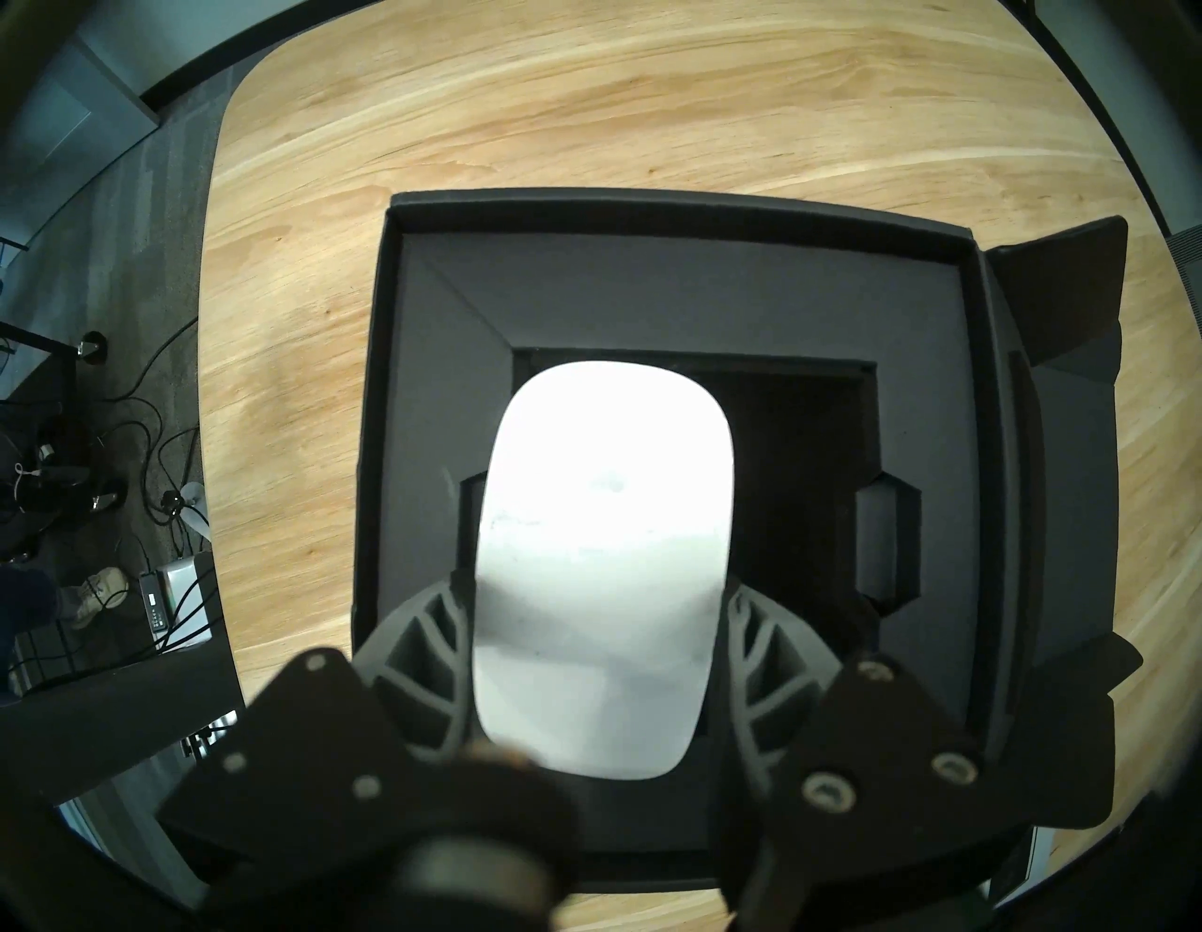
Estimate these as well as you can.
Input: To grasp the mouse, what opening width is needed?
Output: 5.6 cm.
Input: hey which is further back, the black recessed insert or the mouse
Output: The black recessed insert.
